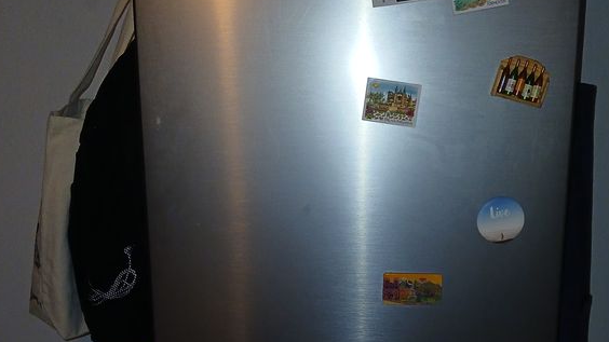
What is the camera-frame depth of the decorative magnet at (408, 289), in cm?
112.3
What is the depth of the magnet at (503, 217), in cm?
109.8
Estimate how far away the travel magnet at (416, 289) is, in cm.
112.3
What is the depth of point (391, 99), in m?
1.062
